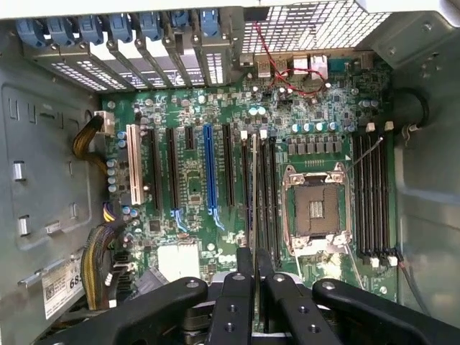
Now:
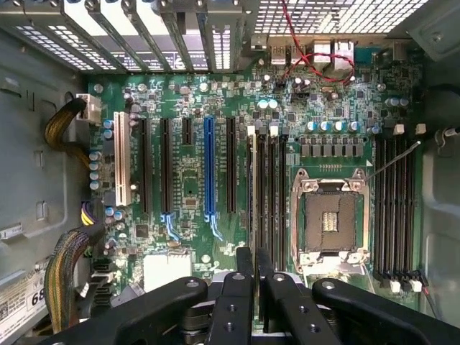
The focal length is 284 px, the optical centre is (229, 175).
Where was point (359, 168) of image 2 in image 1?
[339, 162]
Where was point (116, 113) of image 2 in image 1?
[128, 126]
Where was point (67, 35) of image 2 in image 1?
[89, 67]
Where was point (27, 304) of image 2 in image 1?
[67, 287]
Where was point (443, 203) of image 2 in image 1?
[412, 188]
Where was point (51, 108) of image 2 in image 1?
[75, 125]
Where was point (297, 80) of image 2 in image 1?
[281, 90]
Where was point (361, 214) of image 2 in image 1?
[343, 202]
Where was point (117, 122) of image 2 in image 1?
[129, 133]
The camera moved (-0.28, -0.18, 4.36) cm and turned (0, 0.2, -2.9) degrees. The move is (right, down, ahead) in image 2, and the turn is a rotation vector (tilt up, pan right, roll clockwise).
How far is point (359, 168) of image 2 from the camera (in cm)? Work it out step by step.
Match in image 1: (339, 162)
Lens distortion: small
With the camera's turn undone = (339, 162) rotated by (0, -0.2, 2.9) degrees = (338, 168)
Shift in x = 338 - 359 = -21 px
Pixels from centre = 338 - 229 = 109 px
Depth = (focal length * move right - pixels from centre * move ahead) / shift = (284 * (-0.28) - 109 * 4.36) / (-21) = (-79.52 - 475.24) / (-21) = -554.76 / (-21) = 26.4 cm
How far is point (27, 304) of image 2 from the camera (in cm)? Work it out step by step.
Match in image 1: (67, 287)
Lens distortion: small
With the camera's turn undone = (67, 287) rotated by (0, -0.2, 2.9) degrees = (60, 279)
Shift in x = 60 - 27 = 33 px
Pixels from centre = 60 - 229 = -169 px
Depth = (focal length * move right - pixels from centre * move ahead) / shift = (284 * (-0.28) - (-169) * 4.36) / 33 = (-79.52 - (-736.84)) / 33 = 657.32 / 33 = 19.9 cm
